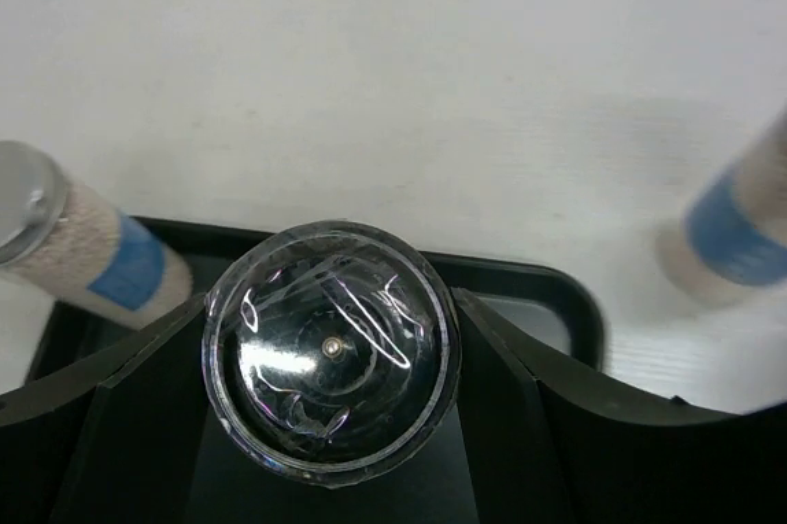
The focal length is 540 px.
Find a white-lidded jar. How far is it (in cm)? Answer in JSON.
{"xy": [8, 211], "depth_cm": 23.1}
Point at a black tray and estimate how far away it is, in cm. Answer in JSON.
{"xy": [417, 510], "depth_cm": 29.4}
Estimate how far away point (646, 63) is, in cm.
37.6
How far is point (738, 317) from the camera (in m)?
0.305
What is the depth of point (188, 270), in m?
0.369
